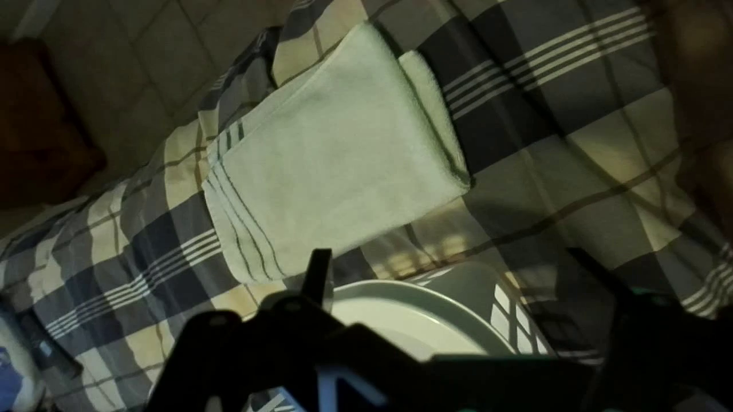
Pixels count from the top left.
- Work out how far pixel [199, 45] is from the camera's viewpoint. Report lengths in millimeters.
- Its depth is about 1556 mm.
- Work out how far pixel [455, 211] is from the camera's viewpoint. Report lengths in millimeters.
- Its depth is about 471 mm.
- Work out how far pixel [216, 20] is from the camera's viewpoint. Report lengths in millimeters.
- Its depth is about 1496 mm.
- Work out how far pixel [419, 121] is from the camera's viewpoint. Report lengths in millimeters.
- Its depth is about 442 mm.
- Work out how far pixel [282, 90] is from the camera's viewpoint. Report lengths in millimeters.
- Its depth is about 552 mm.
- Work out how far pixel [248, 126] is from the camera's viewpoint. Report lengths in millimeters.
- Its depth is about 578 mm.
